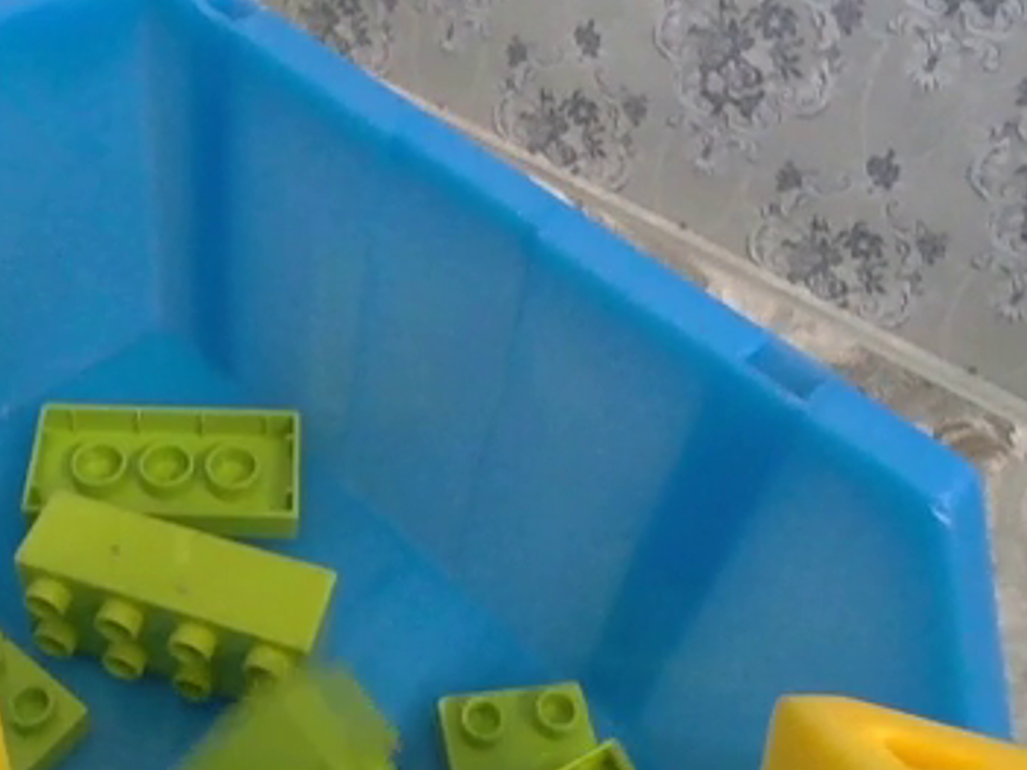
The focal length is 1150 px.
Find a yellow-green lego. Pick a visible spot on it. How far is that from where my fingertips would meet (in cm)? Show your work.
Where the fingertips would meet: at (384, 762), depth ~ 9.3 cm
Yellow-green lego: at (194, 607), depth ~ 23.0 cm
Ahead = object depth - fingertip depth = 23.0 - 9.3 = 13.7 cm
Right of the fingertips ~ -3.6 cm
Down from the fingertips ~ 2.0 cm
Total distance = sqrt(ahead**2 + right**2 + down**2) = sqrt(13.7**2 + (-3.6)**2 + 2.0**2) = 14.3 cm
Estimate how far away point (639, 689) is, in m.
0.237
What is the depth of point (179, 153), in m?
0.272
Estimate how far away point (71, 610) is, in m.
0.240
